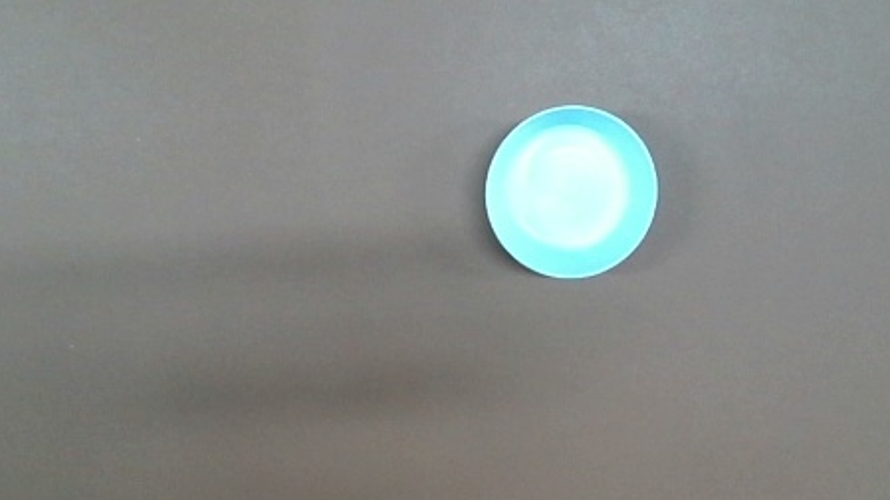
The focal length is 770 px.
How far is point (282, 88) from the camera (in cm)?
57.3
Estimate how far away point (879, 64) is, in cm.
54.9
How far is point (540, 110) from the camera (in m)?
0.570
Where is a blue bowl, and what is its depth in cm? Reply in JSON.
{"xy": [569, 191], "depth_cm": 57.6}
